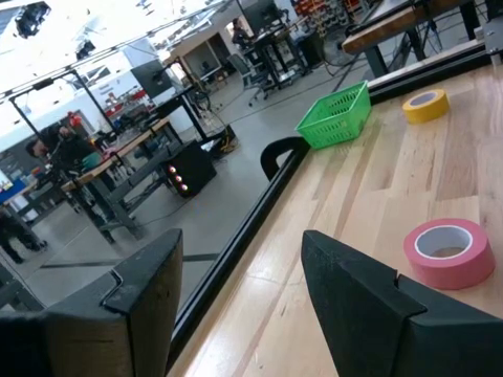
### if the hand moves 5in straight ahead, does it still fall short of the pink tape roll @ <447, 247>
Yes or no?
yes

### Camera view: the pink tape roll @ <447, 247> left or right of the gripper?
right

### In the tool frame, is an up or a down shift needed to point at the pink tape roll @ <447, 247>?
down

